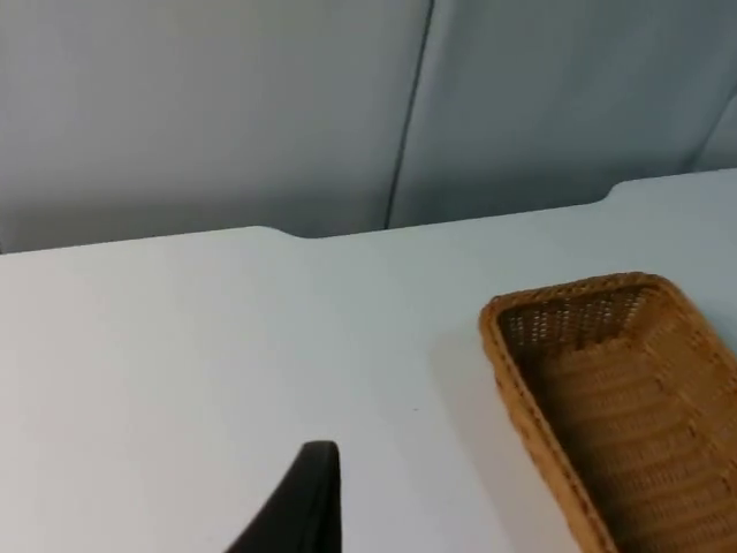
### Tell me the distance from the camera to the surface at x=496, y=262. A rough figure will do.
72 cm.

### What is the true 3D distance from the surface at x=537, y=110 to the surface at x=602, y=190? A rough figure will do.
18 cm.

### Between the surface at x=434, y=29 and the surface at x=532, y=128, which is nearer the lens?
The surface at x=434, y=29.

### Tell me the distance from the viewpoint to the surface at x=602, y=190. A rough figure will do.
87 cm.

